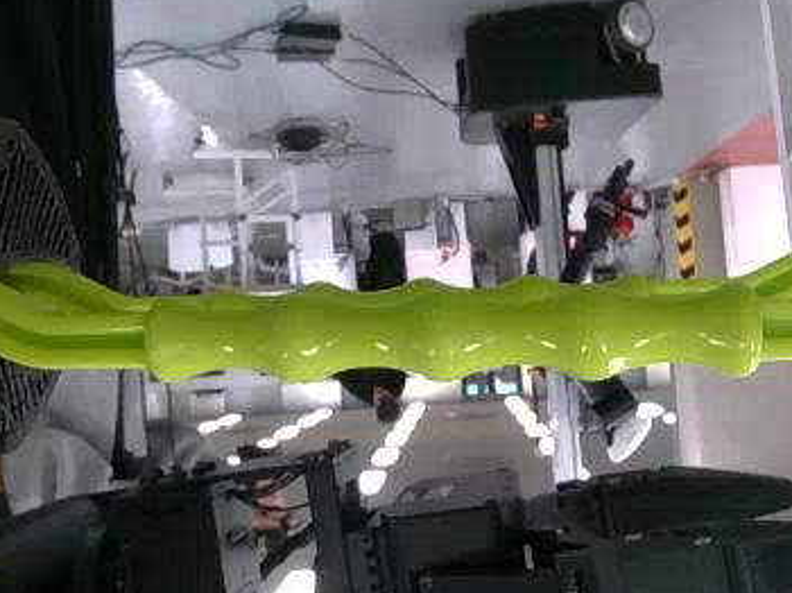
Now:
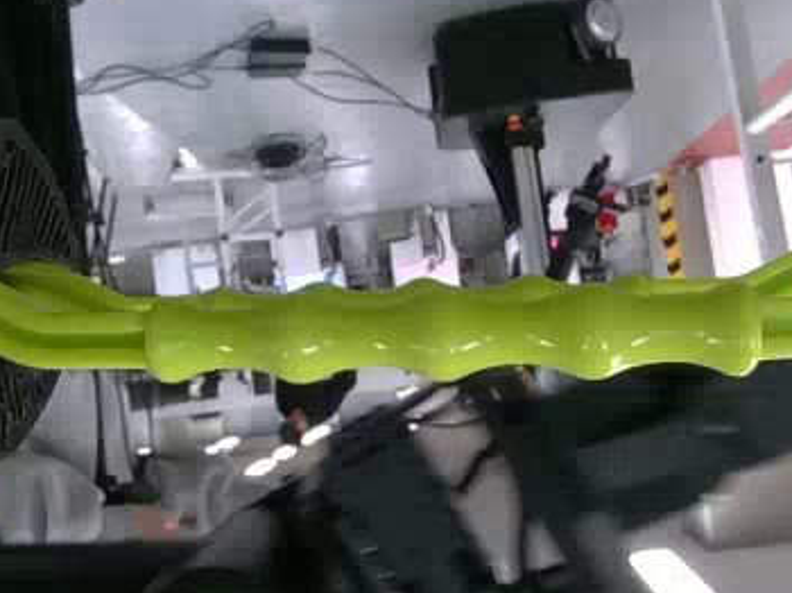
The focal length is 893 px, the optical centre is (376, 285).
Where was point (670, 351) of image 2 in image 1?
moved
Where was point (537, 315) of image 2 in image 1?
moved
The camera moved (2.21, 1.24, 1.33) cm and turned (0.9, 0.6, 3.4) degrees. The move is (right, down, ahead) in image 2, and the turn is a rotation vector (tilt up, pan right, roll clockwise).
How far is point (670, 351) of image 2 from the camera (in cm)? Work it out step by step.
Same point in image 1: it moved, so can't triangulate
Depth ≈ 13.4 cm
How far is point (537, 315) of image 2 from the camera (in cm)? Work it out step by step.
Same point in image 1: it moved, so can't triangulate
Depth ≈ 13.7 cm
